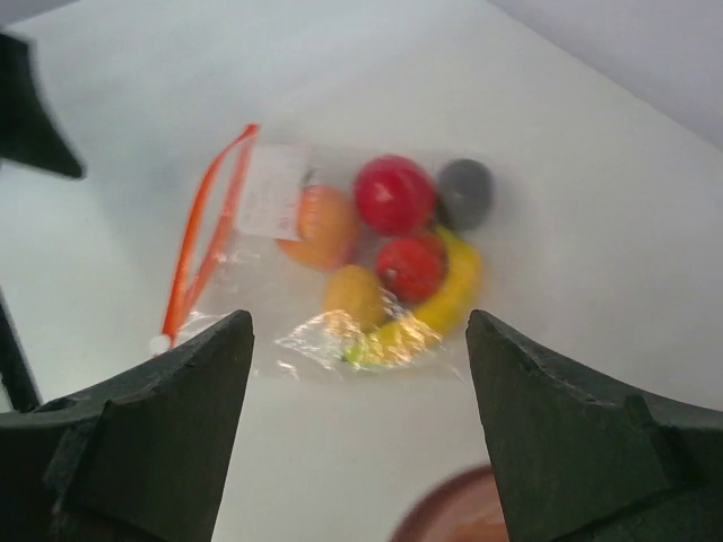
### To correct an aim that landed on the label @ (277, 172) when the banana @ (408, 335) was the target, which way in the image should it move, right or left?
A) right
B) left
A

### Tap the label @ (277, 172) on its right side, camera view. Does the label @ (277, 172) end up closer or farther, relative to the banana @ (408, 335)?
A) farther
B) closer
A

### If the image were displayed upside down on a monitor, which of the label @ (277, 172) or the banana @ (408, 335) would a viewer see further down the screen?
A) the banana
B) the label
B

